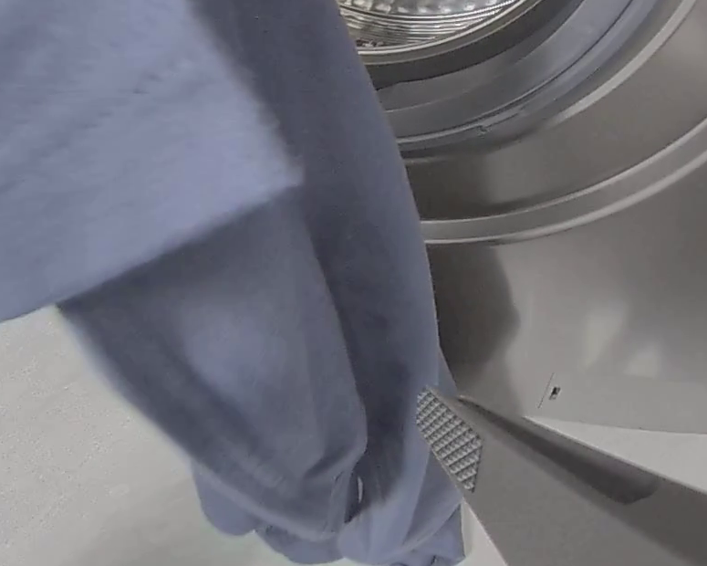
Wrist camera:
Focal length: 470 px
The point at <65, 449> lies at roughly 19.2 inches from the camera.
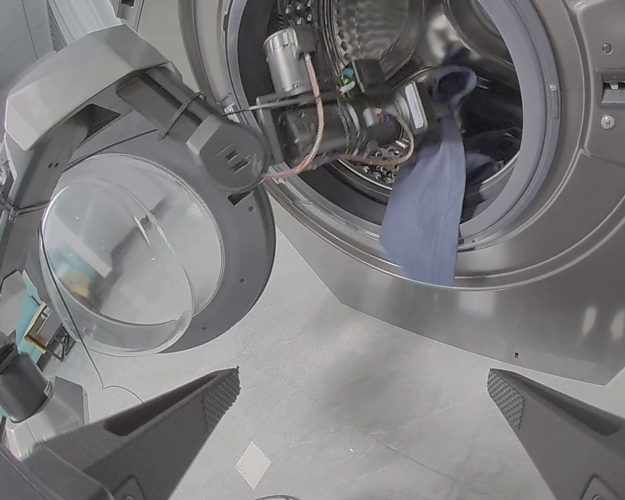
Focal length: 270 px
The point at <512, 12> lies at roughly 3.1 inches from the camera.
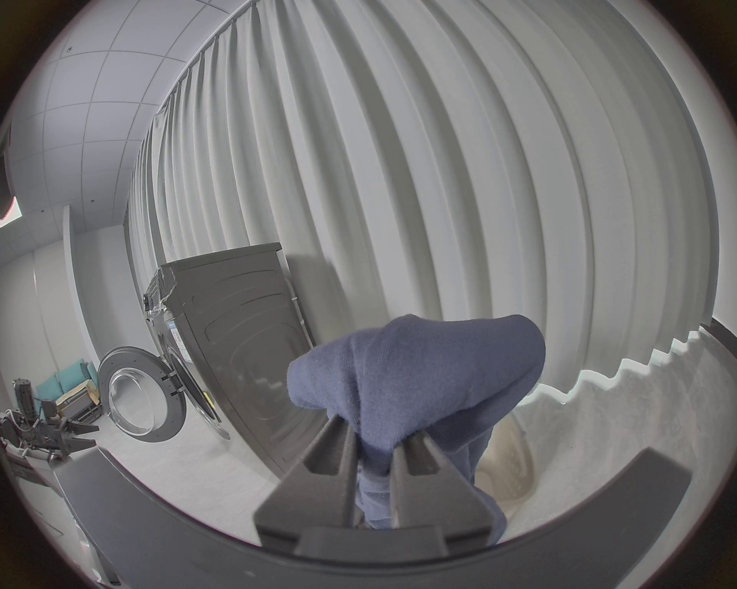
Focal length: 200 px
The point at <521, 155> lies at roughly 17.5 inches from the camera.
